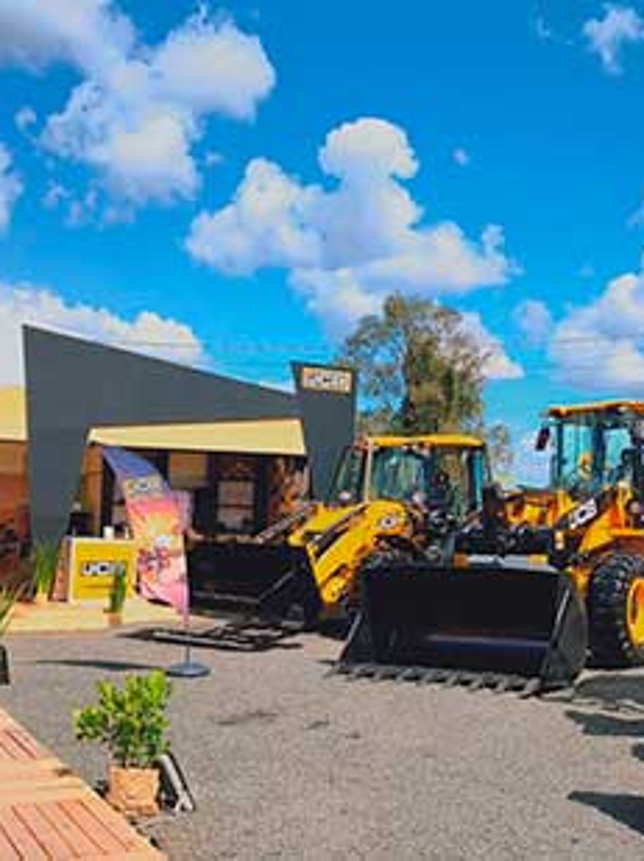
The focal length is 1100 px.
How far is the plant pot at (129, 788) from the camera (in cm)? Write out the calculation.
Edges: (106, 791), (159, 791)
True size ≈ 25.9 cm
Size in the image = 159 - 106 = 53 px
Distance = focal length * true size / size in the image = 1100 * 25.9 / 53 = 537.5 cm
